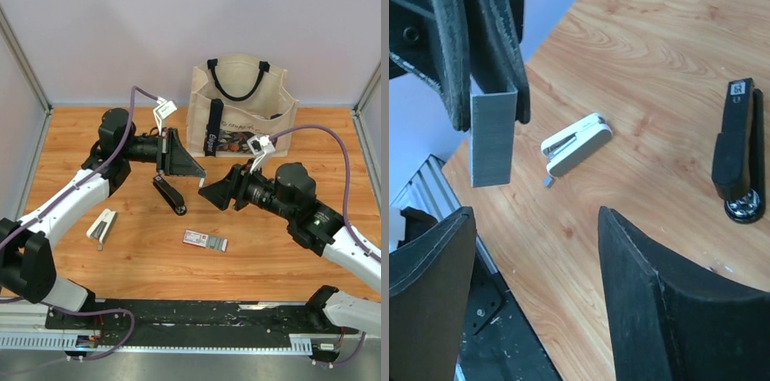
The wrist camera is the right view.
**Question:** Jaw opening for the thin silvery-grey metal staple strip located at (495, 136)? Reply in plain English.
**Answer:** Approximately 1.2 cm.

